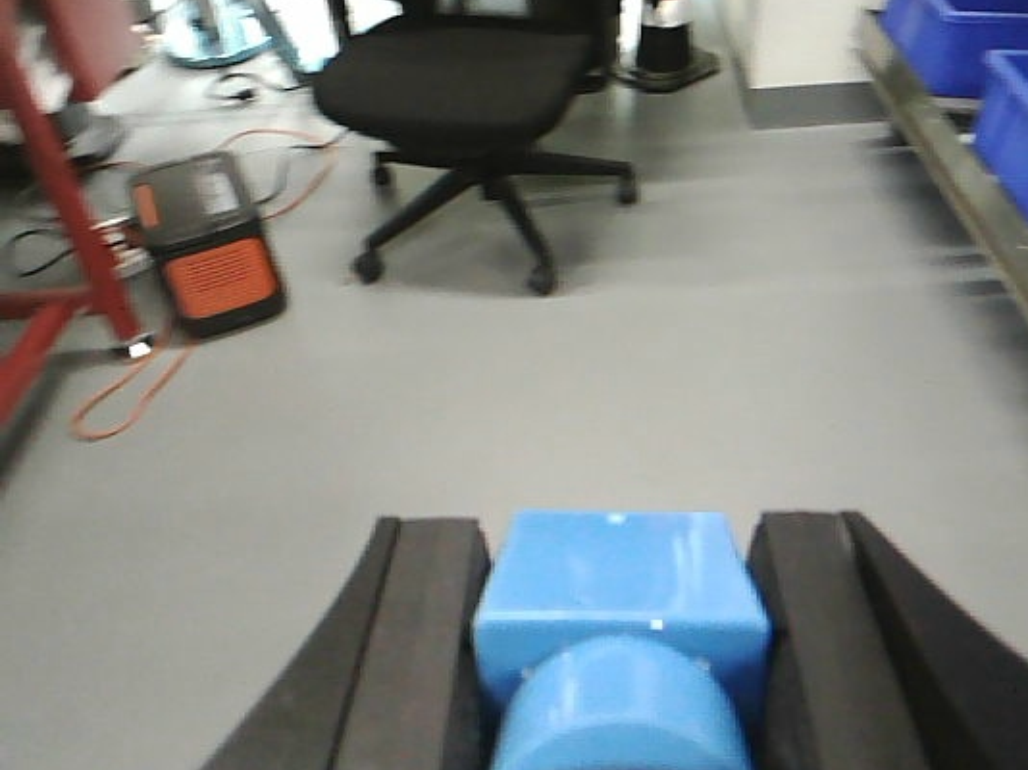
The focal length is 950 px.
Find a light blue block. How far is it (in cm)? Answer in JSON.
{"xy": [616, 599], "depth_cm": 9.9}
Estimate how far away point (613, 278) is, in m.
1.966
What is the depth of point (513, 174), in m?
2.096
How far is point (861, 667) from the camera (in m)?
0.091
